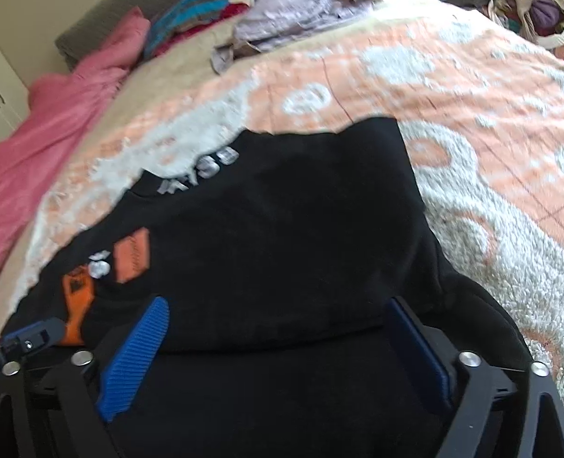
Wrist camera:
Q: Which one is closer to the lens, the point at [176, 330] or the point at [221, 174], in this image?
A: the point at [176, 330]
Q: Has the point at [491, 65] got more than 200 mm of space between it and the camera? Reply YES or NO.
A: YES
Q: does the point at [137, 29] sit further than 900 mm away from the lens
Reply YES or NO.
A: YES
Q: Give me the range from the camera to the point at [258, 325].
A: 165 mm
Q: Between the point at [128, 193] and the point at [106, 347], what's closest to the camera?
A: the point at [106, 347]
Q: Tell me the distance between the point at [491, 65] and the point at [128, 193].
A: 484 mm
